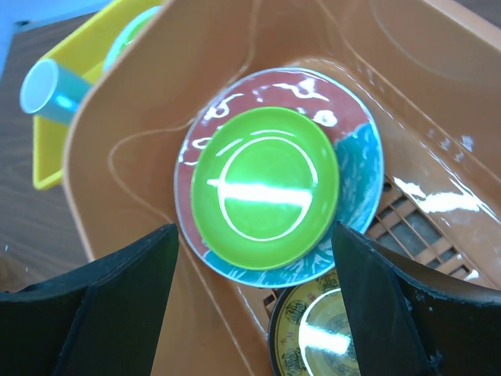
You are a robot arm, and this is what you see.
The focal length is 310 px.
> To place the tray at (x=432, y=99) at the horizontal centre of the image, should we move it left or right?
left
> Quick one: in the image, is the yellow plate at (x=310, y=342) right of the tray at (x=432, y=99) or left of it?
left
> Which is it in the photo: is the tray at (x=432, y=99) up or down from the yellow plate at (x=310, y=342)?
up
